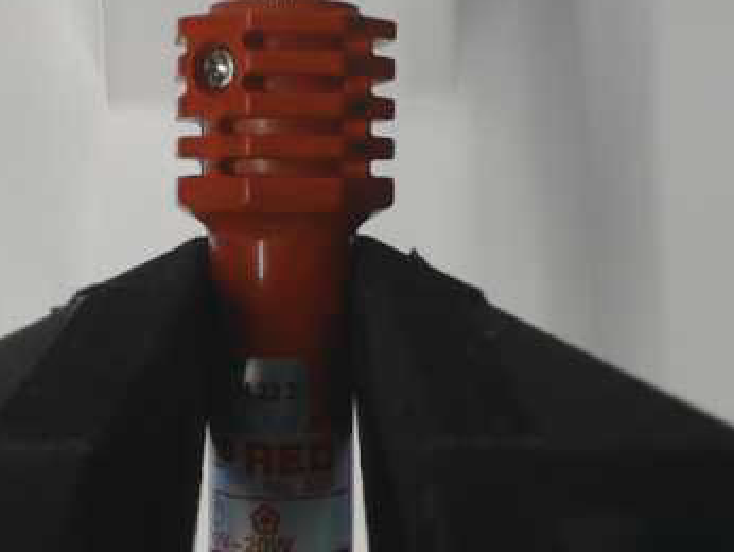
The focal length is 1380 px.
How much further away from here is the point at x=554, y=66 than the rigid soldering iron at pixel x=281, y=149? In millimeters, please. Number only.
94
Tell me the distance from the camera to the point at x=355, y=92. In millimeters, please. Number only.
151
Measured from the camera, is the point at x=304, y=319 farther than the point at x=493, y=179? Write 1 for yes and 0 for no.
0
